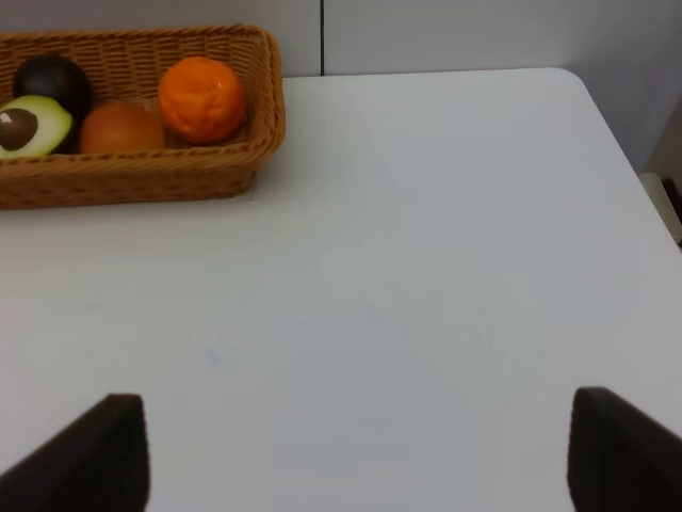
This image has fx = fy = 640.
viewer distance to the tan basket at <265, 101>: 0.54 m
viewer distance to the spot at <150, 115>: 0.53 m
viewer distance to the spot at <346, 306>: 0.47 m
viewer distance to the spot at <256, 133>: 0.55 m
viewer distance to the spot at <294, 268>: 0.49 m
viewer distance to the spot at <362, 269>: 0.49 m
